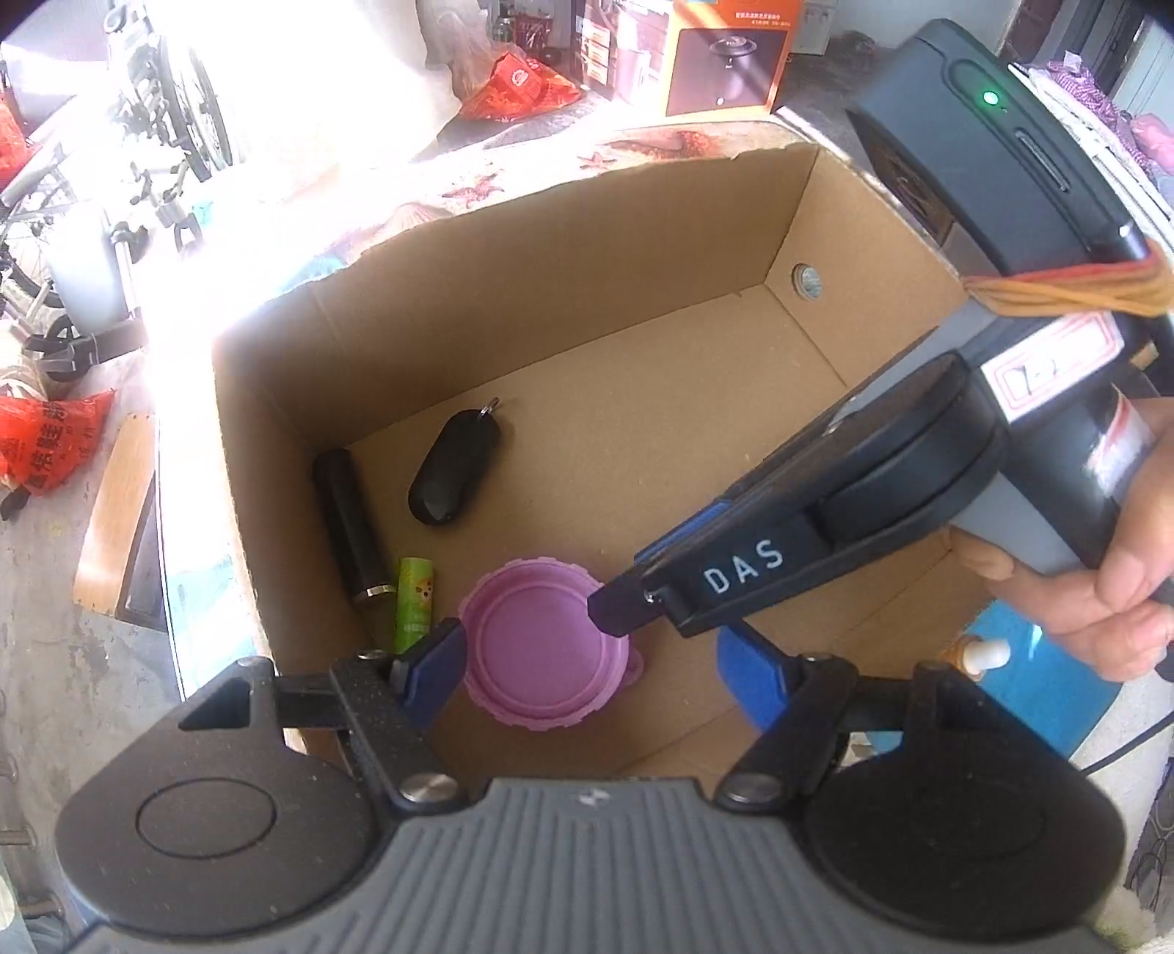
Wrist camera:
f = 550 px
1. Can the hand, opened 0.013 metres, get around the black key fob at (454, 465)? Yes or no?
no
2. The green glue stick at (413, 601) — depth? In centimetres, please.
approx. 23.7 centimetres
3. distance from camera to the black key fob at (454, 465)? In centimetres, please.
approx. 26.2 centimetres
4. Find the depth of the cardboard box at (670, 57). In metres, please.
approx. 0.965 metres
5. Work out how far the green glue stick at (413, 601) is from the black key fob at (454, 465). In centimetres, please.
approx. 6.9 centimetres
